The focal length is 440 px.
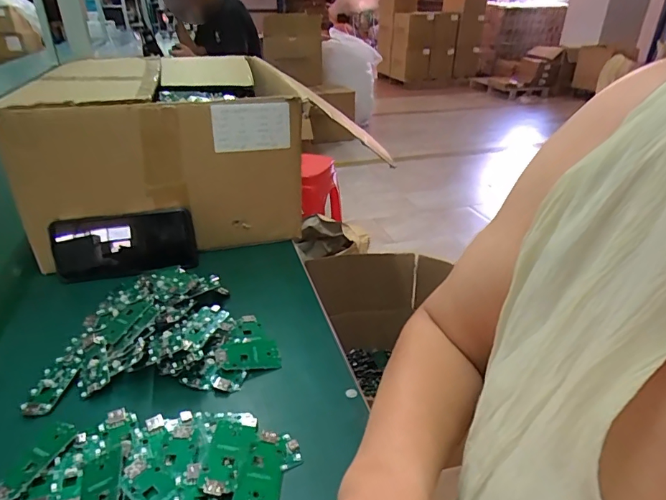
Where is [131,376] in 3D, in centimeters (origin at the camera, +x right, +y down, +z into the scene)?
(-19.3, 12.2, 42.4)

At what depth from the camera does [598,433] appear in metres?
0.15

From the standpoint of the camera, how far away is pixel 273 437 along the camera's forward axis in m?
0.36

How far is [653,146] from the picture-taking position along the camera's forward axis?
0.604 ft

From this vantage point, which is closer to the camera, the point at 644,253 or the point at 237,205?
the point at 644,253

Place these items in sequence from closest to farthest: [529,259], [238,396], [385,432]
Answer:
[529,259] → [385,432] → [238,396]

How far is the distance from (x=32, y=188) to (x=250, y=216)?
272mm

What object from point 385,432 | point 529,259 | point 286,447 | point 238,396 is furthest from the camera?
point 238,396

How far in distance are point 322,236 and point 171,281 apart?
4.207ft

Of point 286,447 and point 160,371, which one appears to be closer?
point 286,447

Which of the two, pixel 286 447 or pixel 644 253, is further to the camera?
pixel 286 447

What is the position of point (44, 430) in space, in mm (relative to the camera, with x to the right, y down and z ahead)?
(-240, 150, 367)

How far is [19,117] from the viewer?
0.49 meters

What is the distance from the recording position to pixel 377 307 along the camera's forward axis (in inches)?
42.74

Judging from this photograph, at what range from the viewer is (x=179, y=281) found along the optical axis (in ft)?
1.62

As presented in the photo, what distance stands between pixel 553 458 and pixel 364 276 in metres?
0.87

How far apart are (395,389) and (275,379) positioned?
15.3cm

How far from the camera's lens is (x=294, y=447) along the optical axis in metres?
0.36

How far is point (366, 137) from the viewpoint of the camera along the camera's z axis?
2.205 ft

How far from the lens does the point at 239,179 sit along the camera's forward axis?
0.60m

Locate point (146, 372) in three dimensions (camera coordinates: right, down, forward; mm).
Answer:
(-180, 118, 425)

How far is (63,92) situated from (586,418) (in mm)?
843

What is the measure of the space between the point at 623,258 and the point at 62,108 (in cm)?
55.2
